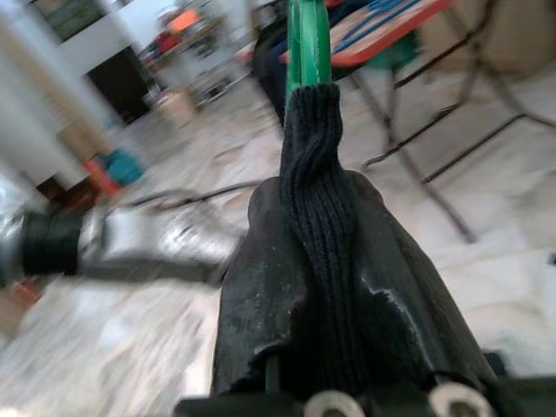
Estimate the real-world distance between the spot at (314, 183) and the spot at (169, 344). (Unit: inches) Round it. Don't use digits.
Answer: forty-eight inches
Estimate the real-world distance between the spot at (168, 361) and the spot at (528, 272). (Unit: inches) Round it. Don't use digits.
Answer: forty-one inches
Estimate the real-world distance between the spot at (61, 251) and the spot at (539, 338). (Unit: inches) Round it. Don't use digits.
Answer: thirty-nine inches
closest to cam between the spot at (169, 344) and the spot at (61, 251)?
Answer: the spot at (61, 251)
Compared with the spot at (539, 338), is the spot at (168, 361) farther from the camera? Reply YES or NO.
Answer: YES
How far does the spot at (314, 183) lie from the point of view of this shot in inches? Round it. Don't use digits.
Answer: three inches
From the camera, how far is the spot at (528, 272) in inches? Round it. Don't use digits.
Answer: thirty-five inches
